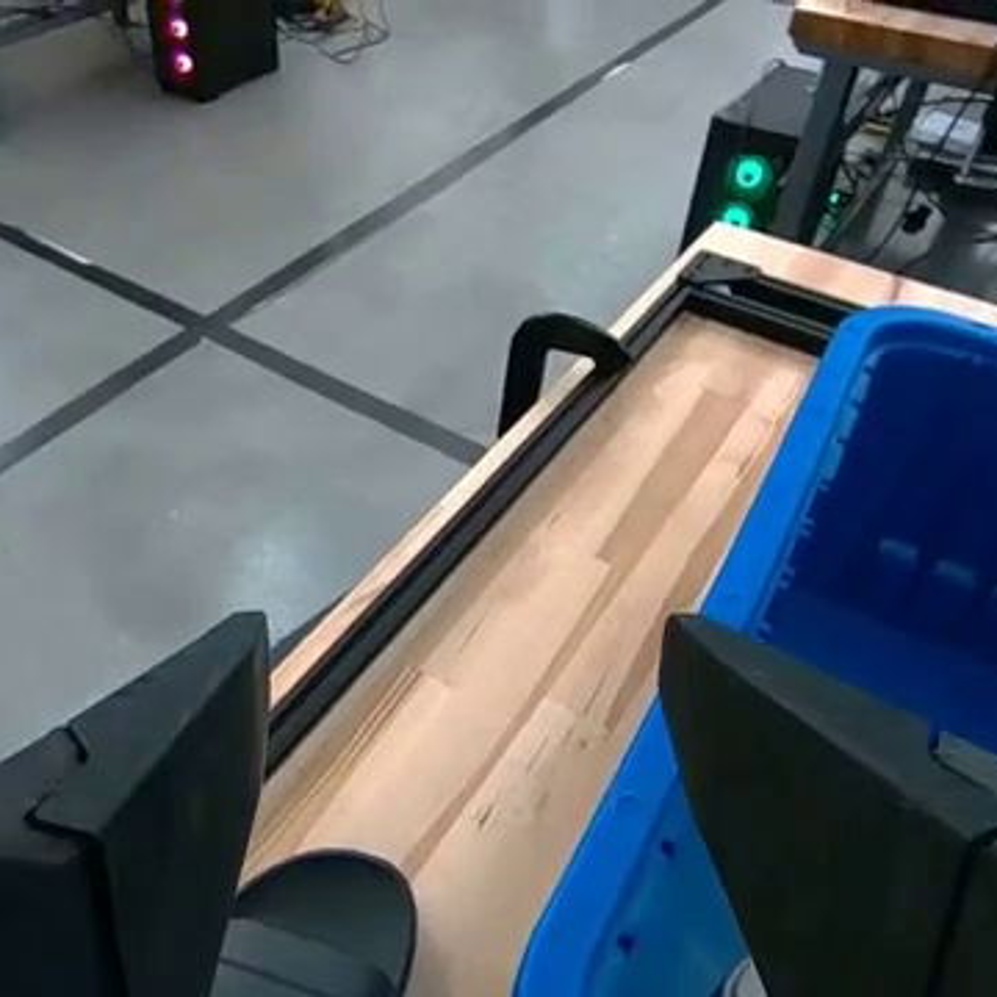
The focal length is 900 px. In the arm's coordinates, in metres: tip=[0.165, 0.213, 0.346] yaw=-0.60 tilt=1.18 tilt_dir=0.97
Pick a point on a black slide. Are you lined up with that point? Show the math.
Black slide: at (319, 940)
Spot straight below the gripper: below the image
Error right in the image ≈ -0.050 m
Error up in the image ≈ 0.099 m
Image right, in the arm's axes = (cos(yaw), sin(yaw)) = (cos(-0.60), sin(-0.60)) = (0.825, -0.565)
Image up, in the arm's axes = (-sin(yaw), cos(yaw)) = (0.565, 0.825)
Move = error right × image right + error up × image up = -0.050 × (0.825, -0.565) + 0.099 × (0.565, 0.825) = (0.015, 0.110) m
Goal = tip + move = (0.165, 0.213) + (0.015, 0.110) = (0.180, 0.323) m
Length of the move = √(0.015² + 0.110²) = 0.111 m
Lined up (within 0.02 m)? 0.111 ≥ 0.02, so no
